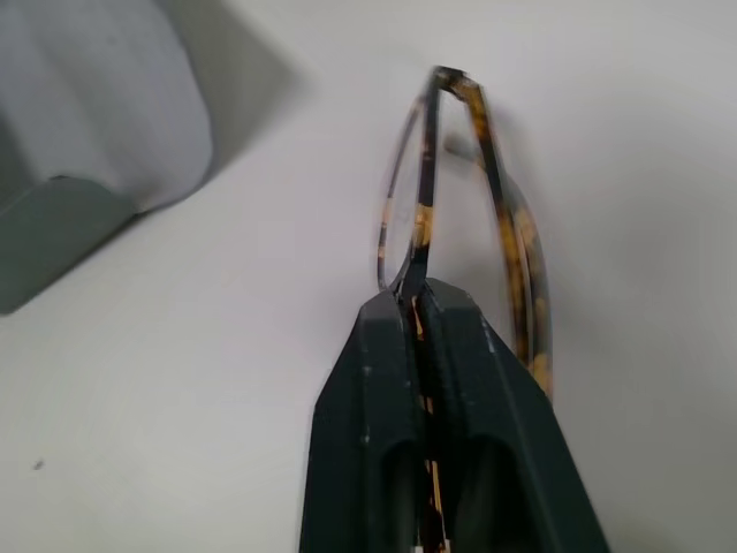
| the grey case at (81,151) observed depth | 17.9 cm |
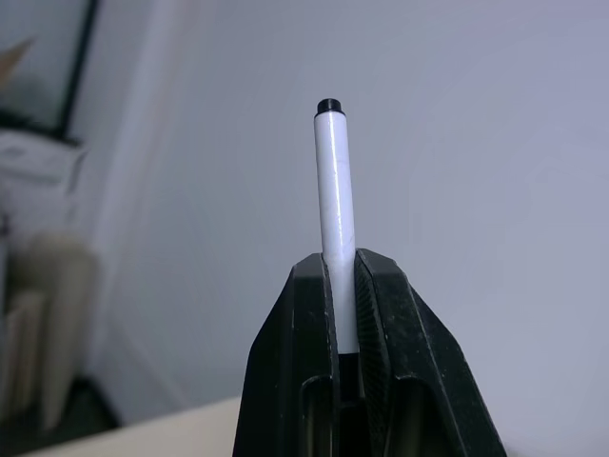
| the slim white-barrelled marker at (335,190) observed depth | 9.7 cm |
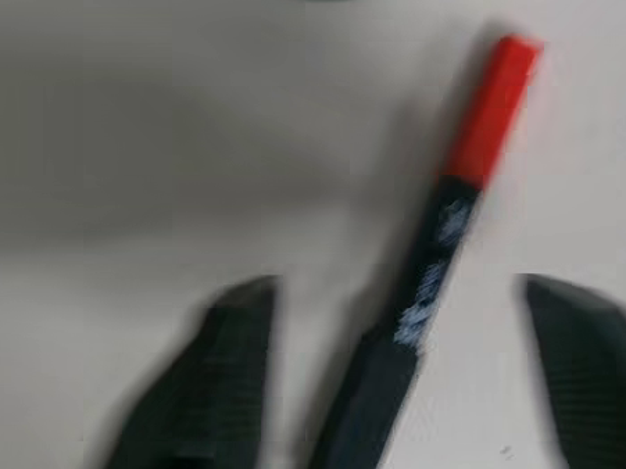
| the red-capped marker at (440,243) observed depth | 11.6 cm |
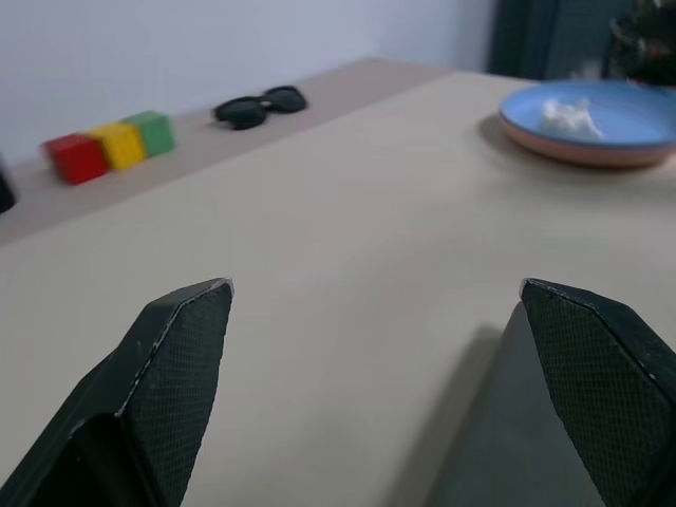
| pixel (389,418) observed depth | 19.4 cm |
